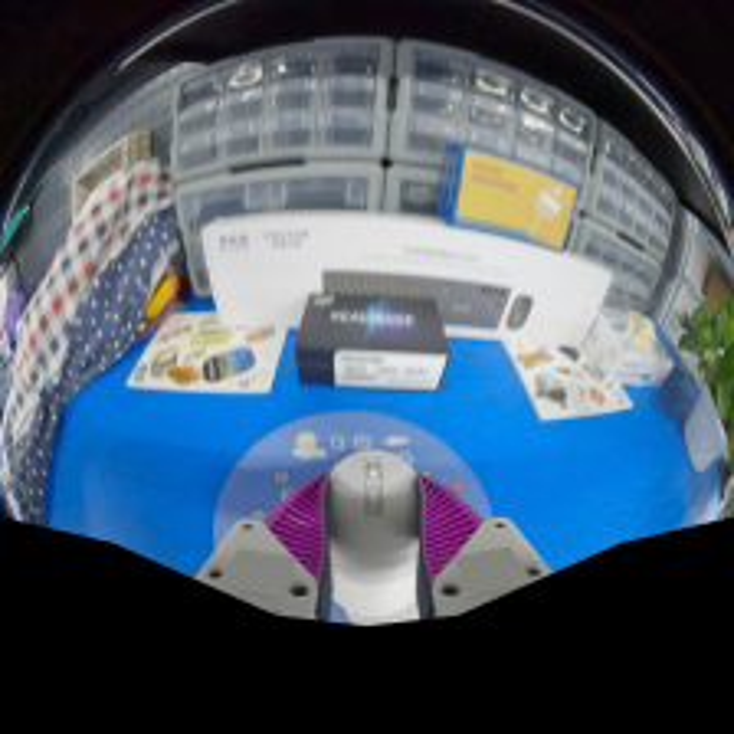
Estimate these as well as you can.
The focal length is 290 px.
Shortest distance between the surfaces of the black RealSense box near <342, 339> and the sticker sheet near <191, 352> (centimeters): 3
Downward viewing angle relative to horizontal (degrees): 45
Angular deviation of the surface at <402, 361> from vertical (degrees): 4
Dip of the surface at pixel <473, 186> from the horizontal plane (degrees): 88
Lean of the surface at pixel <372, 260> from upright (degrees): 2
